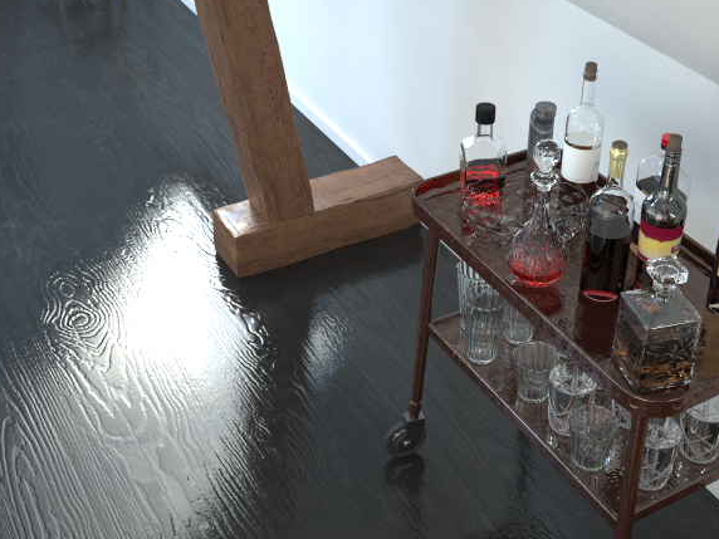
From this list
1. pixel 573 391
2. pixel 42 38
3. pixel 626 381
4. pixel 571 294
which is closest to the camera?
pixel 626 381

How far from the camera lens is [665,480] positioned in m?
2.01

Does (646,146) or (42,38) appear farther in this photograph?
(42,38)

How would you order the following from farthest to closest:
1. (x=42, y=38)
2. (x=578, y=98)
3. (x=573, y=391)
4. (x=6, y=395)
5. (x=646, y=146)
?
(x=42, y=38) > (x=6, y=395) > (x=578, y=98) > (x=646, y=146) > (x=573, y=391)

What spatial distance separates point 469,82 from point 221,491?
124 cm

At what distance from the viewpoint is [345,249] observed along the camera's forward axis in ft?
11.0

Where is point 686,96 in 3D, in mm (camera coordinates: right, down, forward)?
(671, -355, 2234)

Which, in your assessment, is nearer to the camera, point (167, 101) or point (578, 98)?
point (578, 98)

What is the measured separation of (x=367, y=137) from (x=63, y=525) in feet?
5.43

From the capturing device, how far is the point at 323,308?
313 centimetres

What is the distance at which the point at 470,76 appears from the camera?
2965mm

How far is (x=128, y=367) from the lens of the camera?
294 cm

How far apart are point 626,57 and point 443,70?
0.81 metres

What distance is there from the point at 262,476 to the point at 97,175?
1.50 m

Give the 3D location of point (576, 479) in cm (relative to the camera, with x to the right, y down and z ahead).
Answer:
(40, 38, 204)

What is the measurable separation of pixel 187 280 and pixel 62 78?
1.47 m

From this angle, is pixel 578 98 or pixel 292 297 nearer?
pixel 578 98

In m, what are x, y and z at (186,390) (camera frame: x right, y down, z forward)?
(-0.43, 0.30, 2.87)

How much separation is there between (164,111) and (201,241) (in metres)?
0.88

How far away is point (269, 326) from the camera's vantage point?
3.07 metres

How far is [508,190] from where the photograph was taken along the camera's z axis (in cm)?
218

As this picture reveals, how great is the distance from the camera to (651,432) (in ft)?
6.69

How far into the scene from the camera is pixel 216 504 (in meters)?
2.56
